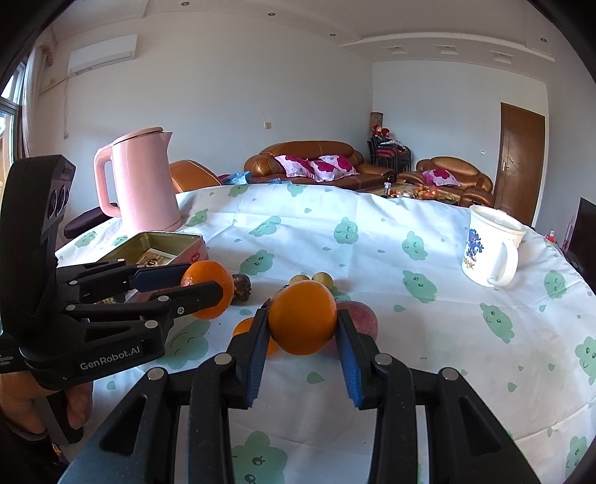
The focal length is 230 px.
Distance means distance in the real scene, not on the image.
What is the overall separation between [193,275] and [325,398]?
136mm

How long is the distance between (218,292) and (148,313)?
5.6 centimetres

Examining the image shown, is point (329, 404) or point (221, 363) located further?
point (329, 404)

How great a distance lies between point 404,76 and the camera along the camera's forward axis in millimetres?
3019

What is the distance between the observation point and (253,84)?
2278 millimetres

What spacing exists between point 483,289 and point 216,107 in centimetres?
287.8

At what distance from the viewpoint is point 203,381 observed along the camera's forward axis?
0.061m

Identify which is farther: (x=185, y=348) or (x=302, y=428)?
(x=185, y=348)

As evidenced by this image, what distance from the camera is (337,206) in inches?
16.37

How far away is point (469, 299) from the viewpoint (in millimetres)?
229

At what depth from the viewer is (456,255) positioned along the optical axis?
32.3cm

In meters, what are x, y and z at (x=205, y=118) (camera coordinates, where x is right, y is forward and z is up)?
(-1.093, 2.102, 1.575)

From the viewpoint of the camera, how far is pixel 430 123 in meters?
3.114

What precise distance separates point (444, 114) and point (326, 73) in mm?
2167

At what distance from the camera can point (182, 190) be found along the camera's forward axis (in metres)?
1.212

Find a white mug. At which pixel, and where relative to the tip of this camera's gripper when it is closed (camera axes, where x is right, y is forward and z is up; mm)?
[490,246], offset (250, 96, 50)

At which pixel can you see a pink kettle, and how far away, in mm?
(143, 182), 355 mm

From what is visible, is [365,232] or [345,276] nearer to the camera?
[345,276]

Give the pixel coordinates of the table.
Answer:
[428,317]

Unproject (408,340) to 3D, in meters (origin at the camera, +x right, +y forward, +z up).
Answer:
(0.102, 0.188, -0.080)
